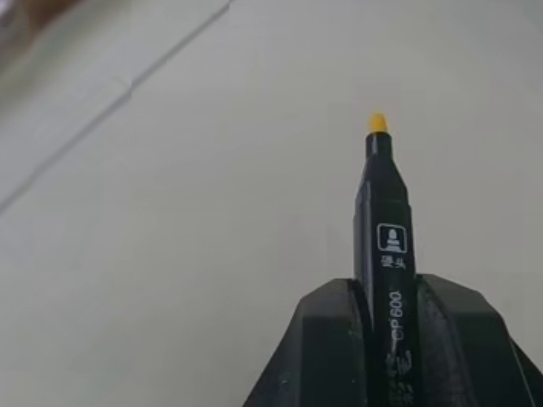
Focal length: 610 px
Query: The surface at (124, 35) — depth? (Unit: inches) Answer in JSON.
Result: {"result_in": 8.2}
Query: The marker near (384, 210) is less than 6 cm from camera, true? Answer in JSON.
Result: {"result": false}
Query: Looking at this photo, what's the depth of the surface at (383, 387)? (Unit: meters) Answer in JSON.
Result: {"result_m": 0.076}
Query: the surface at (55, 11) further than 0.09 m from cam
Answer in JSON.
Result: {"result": true}
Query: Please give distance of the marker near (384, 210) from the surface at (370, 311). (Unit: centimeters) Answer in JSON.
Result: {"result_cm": 2.0}
